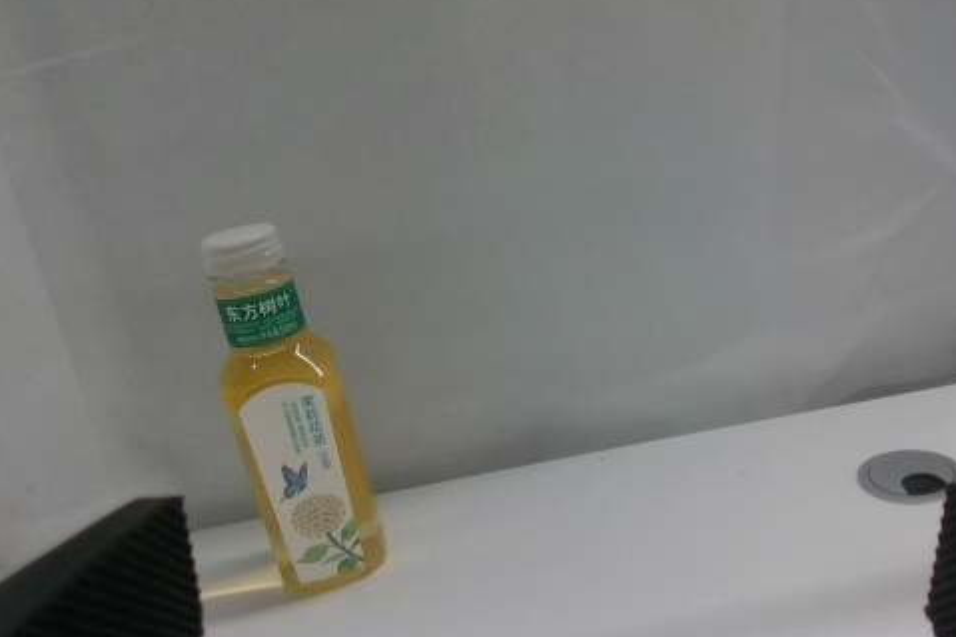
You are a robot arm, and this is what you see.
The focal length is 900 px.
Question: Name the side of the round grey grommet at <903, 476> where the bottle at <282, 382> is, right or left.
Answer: left

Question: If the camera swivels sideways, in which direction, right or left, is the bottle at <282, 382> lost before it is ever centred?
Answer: right

